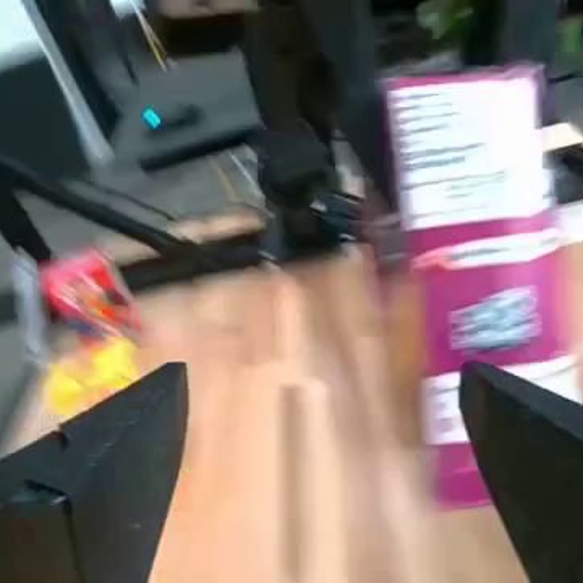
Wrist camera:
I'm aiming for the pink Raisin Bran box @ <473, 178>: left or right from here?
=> right
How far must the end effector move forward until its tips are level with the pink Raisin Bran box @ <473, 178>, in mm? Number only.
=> 45
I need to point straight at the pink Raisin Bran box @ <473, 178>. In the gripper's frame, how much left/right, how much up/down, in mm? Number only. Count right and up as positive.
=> [40, 35]
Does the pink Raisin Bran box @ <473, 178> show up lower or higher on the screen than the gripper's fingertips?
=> higher
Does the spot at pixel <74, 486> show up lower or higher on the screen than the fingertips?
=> lower
